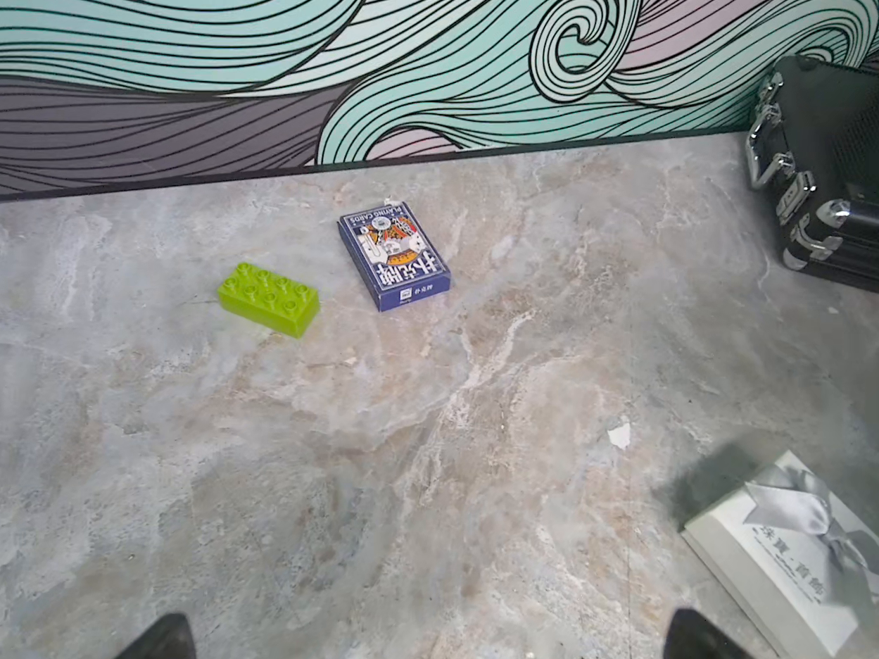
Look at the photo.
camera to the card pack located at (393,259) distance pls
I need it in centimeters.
around 36.8 centimeters
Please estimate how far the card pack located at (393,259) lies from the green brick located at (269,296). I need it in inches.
around 3.8 inches
